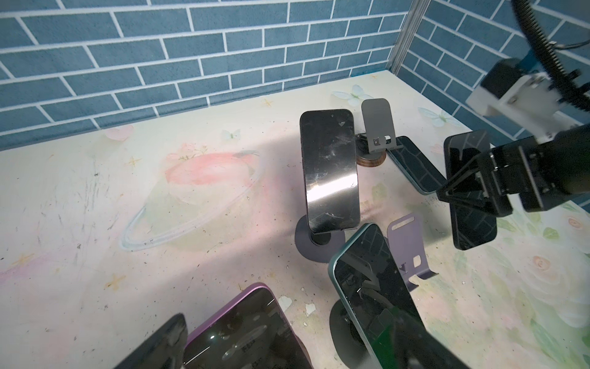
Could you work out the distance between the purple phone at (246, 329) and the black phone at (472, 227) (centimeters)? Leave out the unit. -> 30.5
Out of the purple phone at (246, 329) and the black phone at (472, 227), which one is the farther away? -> black phone
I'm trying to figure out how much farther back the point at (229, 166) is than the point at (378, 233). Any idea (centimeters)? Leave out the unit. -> 21.2
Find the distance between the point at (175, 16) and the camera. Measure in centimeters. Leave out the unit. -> 39.7
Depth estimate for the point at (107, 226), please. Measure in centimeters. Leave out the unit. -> 32.6
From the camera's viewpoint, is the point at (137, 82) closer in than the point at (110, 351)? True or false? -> False
